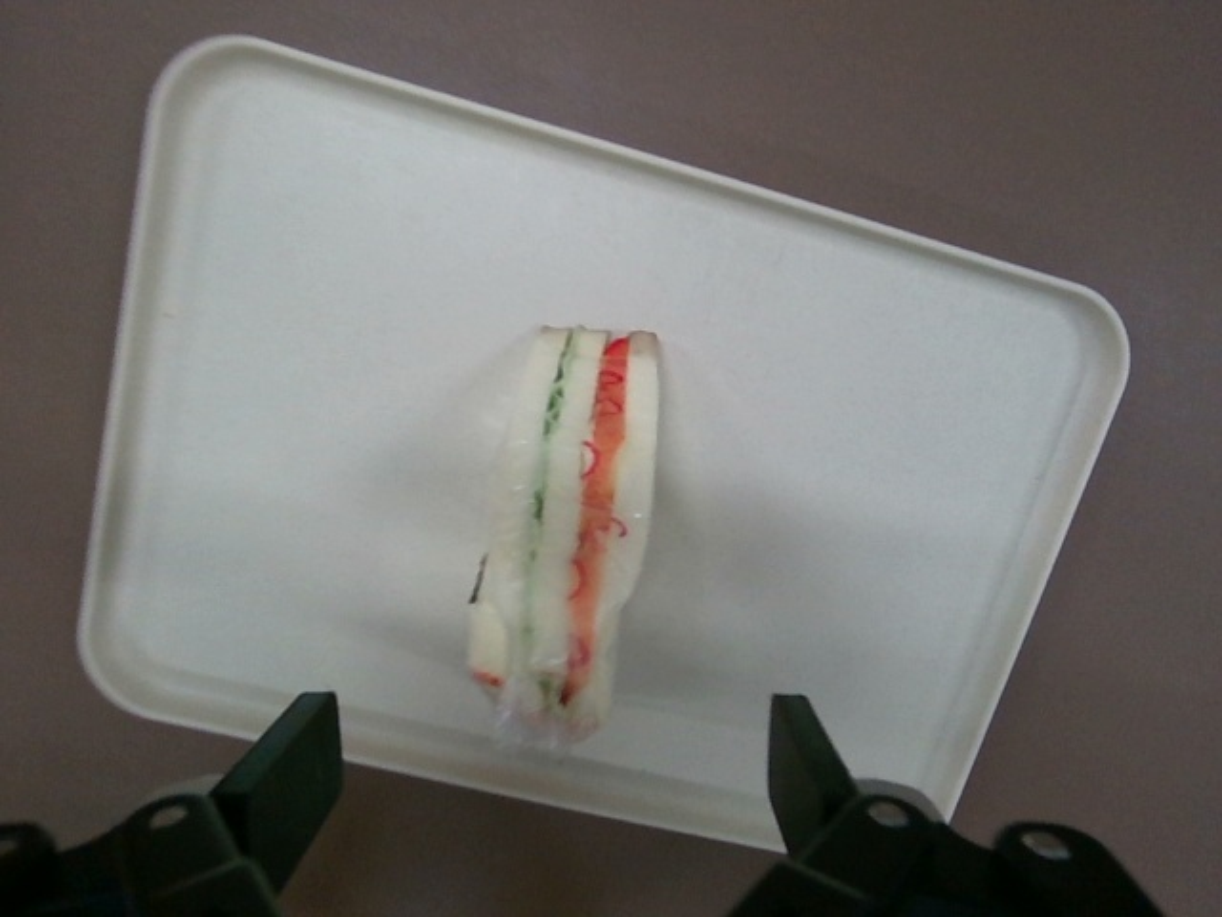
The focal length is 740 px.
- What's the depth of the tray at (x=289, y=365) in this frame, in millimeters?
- That's 287 millimeters.
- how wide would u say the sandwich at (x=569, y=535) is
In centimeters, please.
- 5.0 centimeters wide.
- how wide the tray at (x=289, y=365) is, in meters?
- About 0.272 meters across.
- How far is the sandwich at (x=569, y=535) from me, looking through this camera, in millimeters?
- About 229 millimeters.
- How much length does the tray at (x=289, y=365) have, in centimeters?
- 38.7 centimeters end to end.
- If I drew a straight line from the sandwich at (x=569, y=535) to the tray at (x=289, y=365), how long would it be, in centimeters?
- I'd say 14.1 centimeters.
